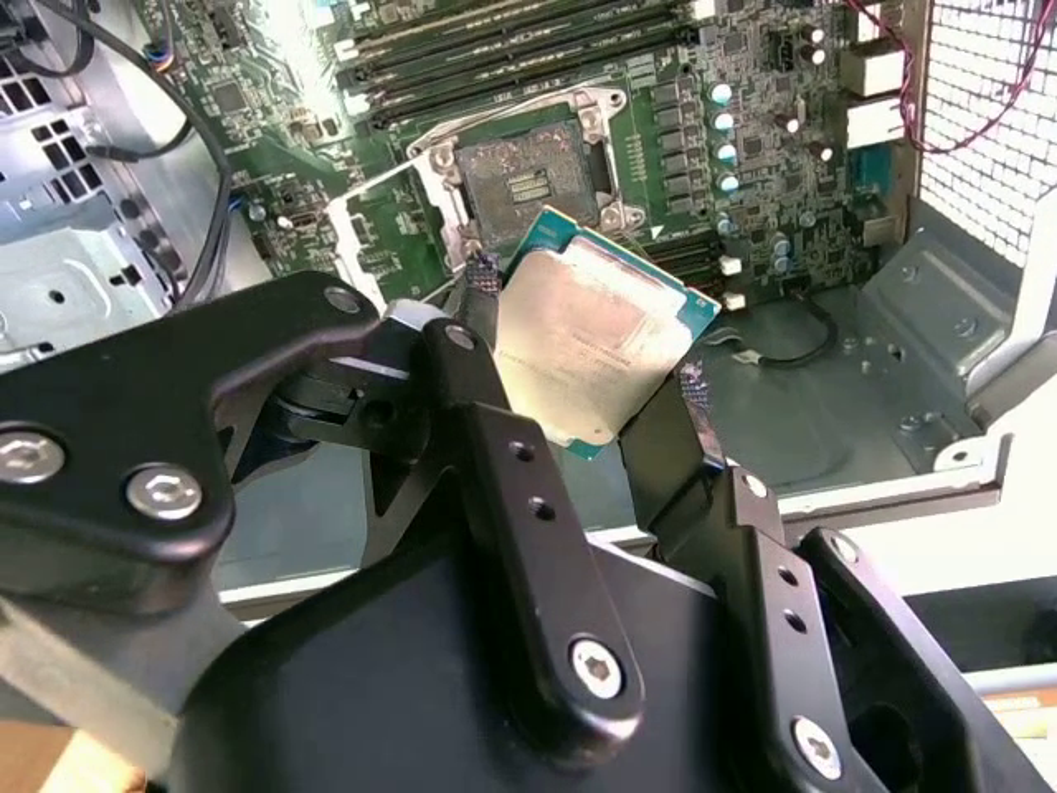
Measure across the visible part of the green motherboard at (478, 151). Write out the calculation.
Real size ≈ 30.3 cm
Edge pixels: (228, 151), (887, 151)
Size in pixels = 887 - 228 = 659 px
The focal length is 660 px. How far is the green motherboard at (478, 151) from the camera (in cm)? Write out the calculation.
Depth = focal length × real size / size in pixels = 660 × 30.3 / 659 = 30.3 cm
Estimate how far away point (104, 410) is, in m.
0.07
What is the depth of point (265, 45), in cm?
28.1
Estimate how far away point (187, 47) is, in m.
0.28
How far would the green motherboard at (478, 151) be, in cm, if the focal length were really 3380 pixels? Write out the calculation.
Depth = focal length × real size / size in pixels = 3380 × 30.3 / 659 = 155.4 cm
